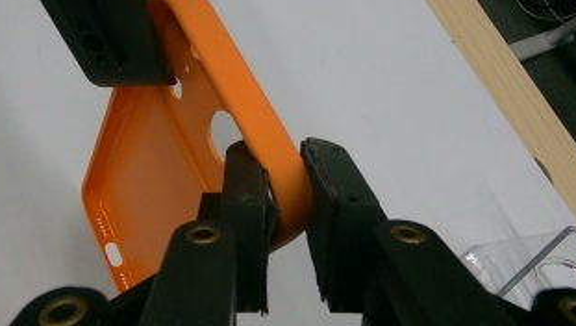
Input: What's the z-distance of the spot at column 193, row 82 from the camera?
Output: Approx. 3.8 inches.
Input: how far away is the case seen at column 163, row 167 from the camera in this shot
Output: Approx. 5.4 inches.
Input: What's the distance between the case seen at column 163, row 167 and the spot at column 212, row 226?
Output: Approx. 3.0 inches.
Input: Check which of the spot at column 212, row 226 and the spot at column 356, row 71 is farther from the camera.
Output: The spot at column 356, row 71.
Input: What is the direct line distance between the spot at column 556, row 65 and the spot at column 180, row 113?
Output: Approx. 69.8 inches.
Input: Does the spot at column 288, row 99 fall at a range of less than 20 inches from the camera?
Output: Yes.
Input: Depth estimate for the spot at column 556, row 65, please.
Output: Approx. 60.5 inches.
